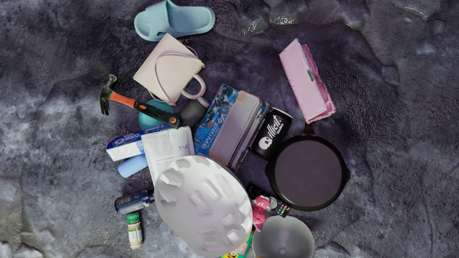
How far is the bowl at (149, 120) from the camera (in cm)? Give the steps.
Edges: (139, 112), (173, 112)
True size ≈ 11.0 cm
Apparent size = 173 - 139 = 34 px
Focal length ≈ 330 px
Depth = focal length × true size / apparent size = 330 × 11.0 / 34 = 106.8 cm
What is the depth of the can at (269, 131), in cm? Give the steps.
Edges: (282, 111), (259, 157)
True size ≈ 15.1 cm
Apparent size = √((282 - 259)² + (157 - 111)²) = 51 px
Depth = focal length × true size / apparent size = 330 × 15.1 / 51 = 97.7 cm
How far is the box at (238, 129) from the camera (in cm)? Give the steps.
Edges: (256, 95), (221, 162)
True size ≈ 21.6 cm
Apparent size = √((256 - 221)² + (162 - 95)²) = 76 px
Depth = focal length × true size / apparent size = 330 × 21.6 / 76 = 93.8 cm
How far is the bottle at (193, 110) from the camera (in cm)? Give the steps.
Edges: (205, 99), (181, 126)
True size ≈ 11.2 cm
Apparent size = √((205 - 181)² + (126 - 99)²) = 36 px
Depth = focal length × true size / apparent size = 330 × 11.2 / 36 = 102.7 cm
